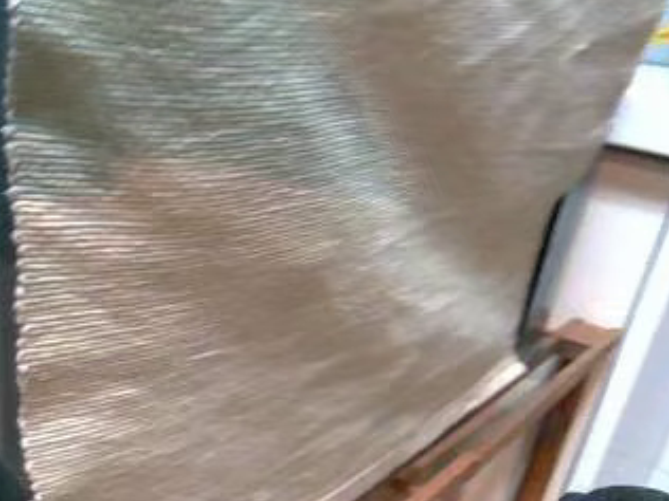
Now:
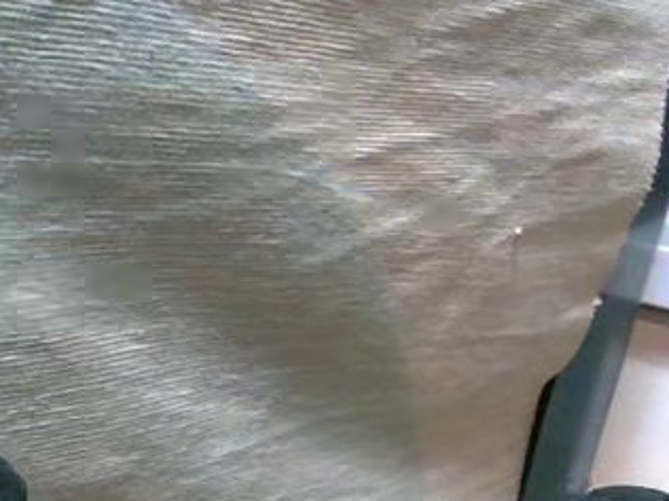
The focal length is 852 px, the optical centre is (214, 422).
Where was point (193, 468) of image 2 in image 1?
[366, 256]
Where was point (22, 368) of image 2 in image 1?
[286, 150]
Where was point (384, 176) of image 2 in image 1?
out of view
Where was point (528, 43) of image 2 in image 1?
out of view
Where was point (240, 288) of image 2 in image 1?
[418, 85]
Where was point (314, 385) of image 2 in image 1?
[441, 185]
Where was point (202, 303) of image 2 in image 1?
[393, 98]
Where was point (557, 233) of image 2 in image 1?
[602, 52]
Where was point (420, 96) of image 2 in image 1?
out of view
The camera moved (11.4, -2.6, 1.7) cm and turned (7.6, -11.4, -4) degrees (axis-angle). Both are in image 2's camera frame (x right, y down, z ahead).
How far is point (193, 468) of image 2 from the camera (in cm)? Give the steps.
In image 1: (366, 256)
Lens distortion: small
Without the rotation = (366, 256) rotated by (-7.6, 11.4, 4) degrees = (554, 383)
Shift in x = 554 - 193 = 361 px
Pixels from centre = 554 - 214 = 340 px
Depth = (focal length * move right - pixels from centre * move ahead) / shift = (852 * 11.4 - 340 * 1.7) / 361 = (9712.8 - 578) / 361 = 9134.8 / 361 = 25.3 cm
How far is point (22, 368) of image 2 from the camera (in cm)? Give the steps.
In image 1: (286, 150)
Lens distortion: small
Without the rotation = (286, 150) rotated by (-7.6, 11.4, 4) degrees = (472, 274)
Shift in x = 472 - 22 = 450 px
Pixels from centre = 472 - 214 = 258 px
Depth = (focal length * move right - pixels from centre * move ahead) / shift = (852 * 11.4 - 258 * 1.7) / 450 = (9712.8 - 438.6) / 450 = 9274.2 / 450 = 20.6 cm
